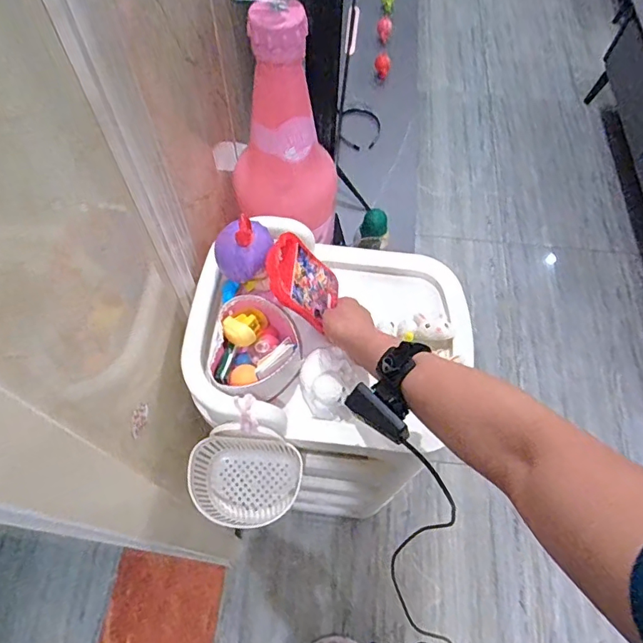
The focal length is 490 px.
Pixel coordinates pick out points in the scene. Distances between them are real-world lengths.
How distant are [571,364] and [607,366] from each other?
4.50 inches

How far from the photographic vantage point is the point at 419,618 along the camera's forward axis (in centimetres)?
121.2

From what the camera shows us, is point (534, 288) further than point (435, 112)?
No

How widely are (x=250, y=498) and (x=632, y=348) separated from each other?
142.7 centimetres

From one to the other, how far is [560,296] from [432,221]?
53.6 cm

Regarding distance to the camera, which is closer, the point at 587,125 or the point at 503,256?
the point at 503,256

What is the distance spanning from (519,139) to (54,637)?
2297 millimetres

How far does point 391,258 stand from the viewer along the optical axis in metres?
0.74

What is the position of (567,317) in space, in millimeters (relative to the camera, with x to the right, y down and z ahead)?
(836, -14, 1666)

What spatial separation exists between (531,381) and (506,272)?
1.361ft

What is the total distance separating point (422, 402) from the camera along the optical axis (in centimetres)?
46.6

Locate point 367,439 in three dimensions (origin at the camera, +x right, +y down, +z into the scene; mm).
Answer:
(57, 146, 606)

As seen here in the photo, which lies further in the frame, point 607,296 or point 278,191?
point 607,296

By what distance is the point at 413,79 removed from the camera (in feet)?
5.37

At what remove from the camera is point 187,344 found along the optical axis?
597 millimetres

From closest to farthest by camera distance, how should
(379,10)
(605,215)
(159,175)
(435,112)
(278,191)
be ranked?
(159,175) → (278,191) → (379,10) → (605,215) → (435,112)

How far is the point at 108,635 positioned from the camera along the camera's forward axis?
3.877 ft

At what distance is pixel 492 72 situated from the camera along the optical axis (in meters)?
2.31

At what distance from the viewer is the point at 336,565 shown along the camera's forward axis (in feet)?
4.16

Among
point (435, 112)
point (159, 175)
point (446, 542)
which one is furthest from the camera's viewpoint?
point (435, 112)

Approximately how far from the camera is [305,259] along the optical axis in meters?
0.63

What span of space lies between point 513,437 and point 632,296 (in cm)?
162.9

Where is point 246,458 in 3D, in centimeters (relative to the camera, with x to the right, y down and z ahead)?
(-10.5, 19.2, 68.6)
